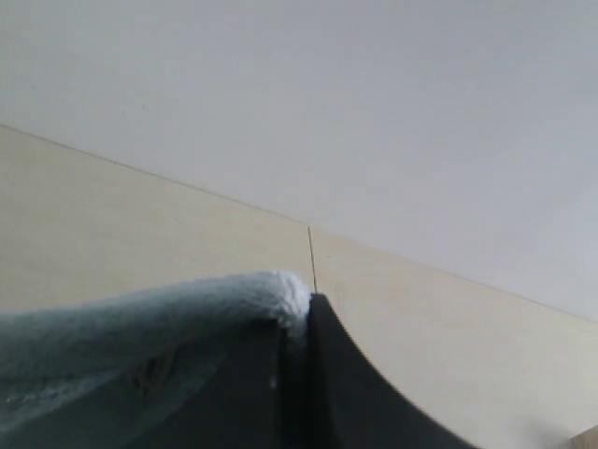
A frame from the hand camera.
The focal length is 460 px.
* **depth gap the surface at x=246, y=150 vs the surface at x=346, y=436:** 0.697 meters
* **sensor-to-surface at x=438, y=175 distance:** 0.810 meters
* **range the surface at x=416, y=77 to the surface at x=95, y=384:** 0.649 meters
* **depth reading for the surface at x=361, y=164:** 0.787 meters
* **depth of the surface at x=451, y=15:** 0.619 meters
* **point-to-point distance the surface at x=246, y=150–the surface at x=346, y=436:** 0.713 meters
